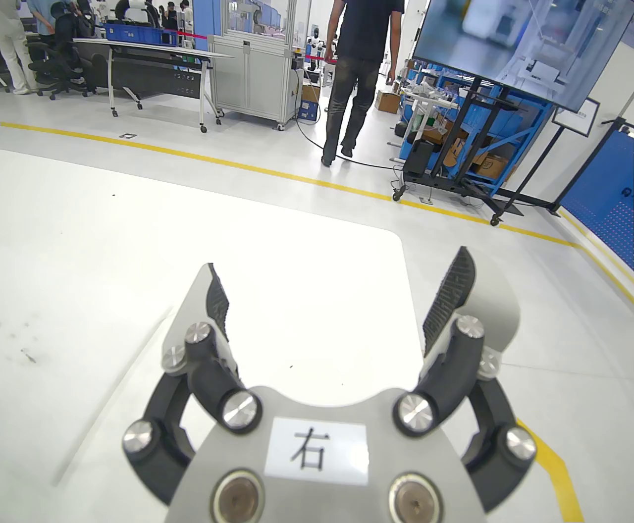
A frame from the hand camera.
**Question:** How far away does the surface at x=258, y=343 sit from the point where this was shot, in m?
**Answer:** 0.293

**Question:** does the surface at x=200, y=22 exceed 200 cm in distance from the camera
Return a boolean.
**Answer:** true

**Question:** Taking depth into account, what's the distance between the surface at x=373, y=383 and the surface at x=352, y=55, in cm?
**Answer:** 243.4

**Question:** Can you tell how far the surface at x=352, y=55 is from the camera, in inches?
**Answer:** 75.5

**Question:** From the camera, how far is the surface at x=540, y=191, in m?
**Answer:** 2.618

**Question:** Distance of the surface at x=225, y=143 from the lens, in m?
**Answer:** 2.439

